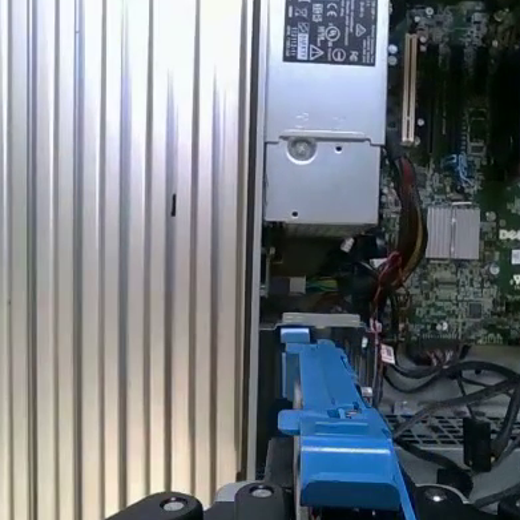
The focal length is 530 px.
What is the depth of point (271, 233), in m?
0.323
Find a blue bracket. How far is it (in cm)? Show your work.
Location: (350, 471)
Opposite edges: (298, 470), (395, 453)
Apparent span = sqrt((395 - 298)**2 + (470 - 453)**2) = 98 px
Real span ~ 2.0 cm
Distance = focal length * real span / apparent span = 530 * 2.0 / 98 = 10.8 cm
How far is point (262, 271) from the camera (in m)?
0.313
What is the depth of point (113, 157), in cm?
46.1
